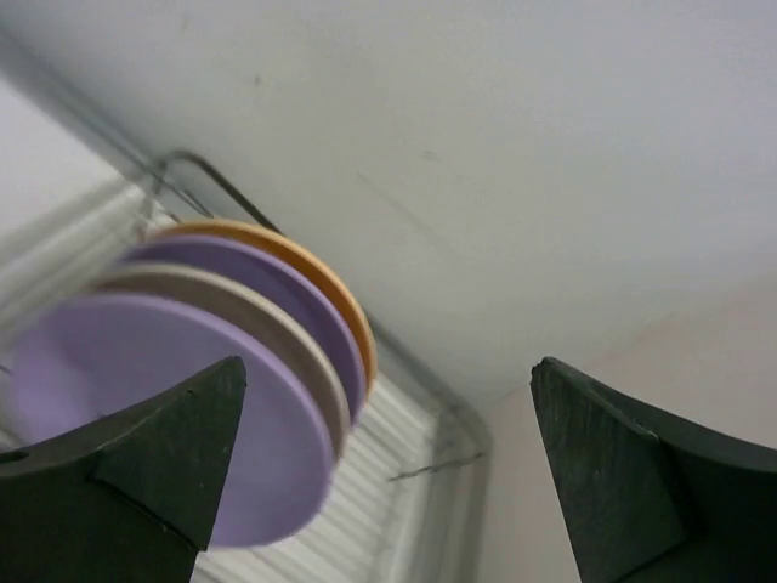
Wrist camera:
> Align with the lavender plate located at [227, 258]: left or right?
left
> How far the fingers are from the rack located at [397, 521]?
~41 cm
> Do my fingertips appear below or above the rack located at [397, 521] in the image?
above
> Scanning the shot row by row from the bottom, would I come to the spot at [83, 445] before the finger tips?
yes
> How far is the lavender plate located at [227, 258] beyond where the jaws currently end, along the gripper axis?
~12 cm
